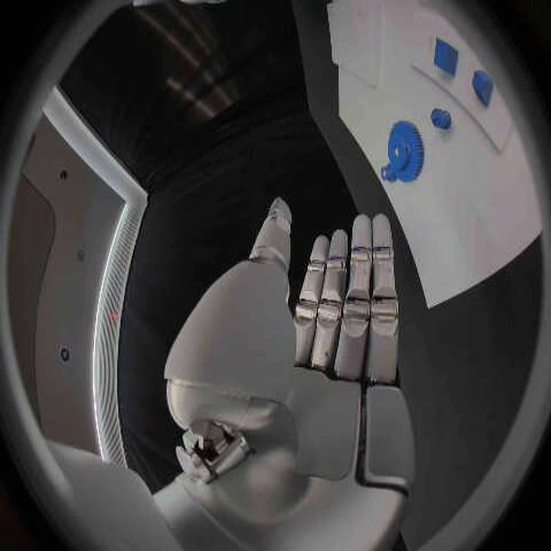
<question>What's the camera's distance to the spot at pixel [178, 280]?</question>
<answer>92.1 cm</answer>
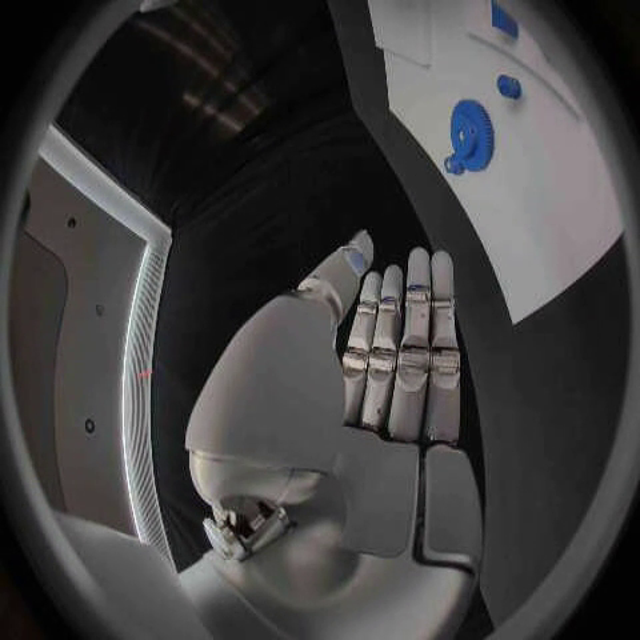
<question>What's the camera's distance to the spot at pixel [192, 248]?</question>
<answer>120.3 cm</answer>
